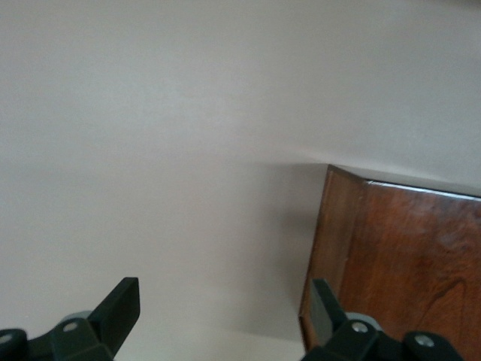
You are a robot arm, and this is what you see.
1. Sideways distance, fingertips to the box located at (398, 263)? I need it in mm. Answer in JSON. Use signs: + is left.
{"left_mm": -223}
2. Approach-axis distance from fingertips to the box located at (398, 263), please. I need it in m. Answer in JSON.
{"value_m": 0.23}
